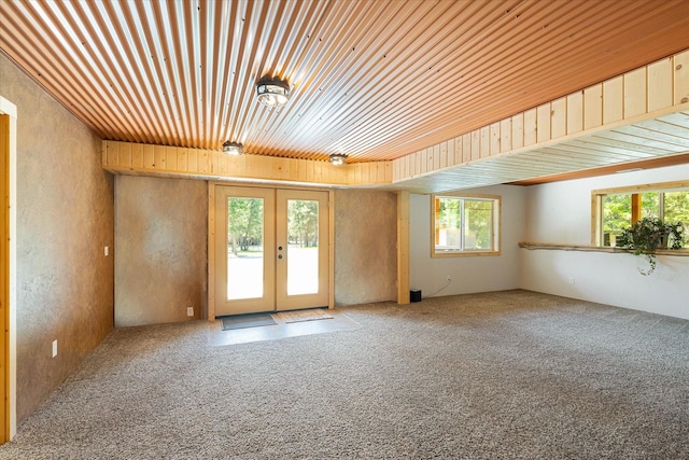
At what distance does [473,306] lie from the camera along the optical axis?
5.65 meters

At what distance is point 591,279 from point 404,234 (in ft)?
12.2

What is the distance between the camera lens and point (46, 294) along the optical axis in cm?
255

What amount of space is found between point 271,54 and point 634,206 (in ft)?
22.0

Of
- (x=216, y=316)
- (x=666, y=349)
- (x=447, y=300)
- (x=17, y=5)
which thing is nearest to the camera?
(x=17, y=5)

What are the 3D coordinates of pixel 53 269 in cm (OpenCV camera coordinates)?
(-245, 34, 265)

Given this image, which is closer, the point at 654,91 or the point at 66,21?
the point at 66,21

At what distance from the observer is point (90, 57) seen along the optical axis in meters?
2.00

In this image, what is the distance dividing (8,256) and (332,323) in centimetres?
348

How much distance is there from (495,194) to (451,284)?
2273 millimetres

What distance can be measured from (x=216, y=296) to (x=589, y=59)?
4978 mm

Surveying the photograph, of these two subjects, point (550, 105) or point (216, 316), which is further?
point (216, 316)

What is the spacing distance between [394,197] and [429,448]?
4516 millimetres

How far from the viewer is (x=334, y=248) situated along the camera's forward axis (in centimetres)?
553

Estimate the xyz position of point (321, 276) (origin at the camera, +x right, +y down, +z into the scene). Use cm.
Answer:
(-40, 81, 549)

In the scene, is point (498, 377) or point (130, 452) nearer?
point (130, 452)

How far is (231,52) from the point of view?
194 cm

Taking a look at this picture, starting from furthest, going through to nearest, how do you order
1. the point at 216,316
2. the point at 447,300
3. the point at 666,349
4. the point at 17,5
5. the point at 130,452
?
the point at 447,300 → the point at 216,316 → the point at 666,349 → the point at 130,452 → the point at 17,5

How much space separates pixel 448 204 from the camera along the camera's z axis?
675 centimetres

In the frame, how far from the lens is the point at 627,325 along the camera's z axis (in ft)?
14.8

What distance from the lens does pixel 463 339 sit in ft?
12.8

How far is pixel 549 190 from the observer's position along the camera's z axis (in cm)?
684

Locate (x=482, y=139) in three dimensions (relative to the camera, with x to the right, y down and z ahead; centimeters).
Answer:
(146, -96, 334)
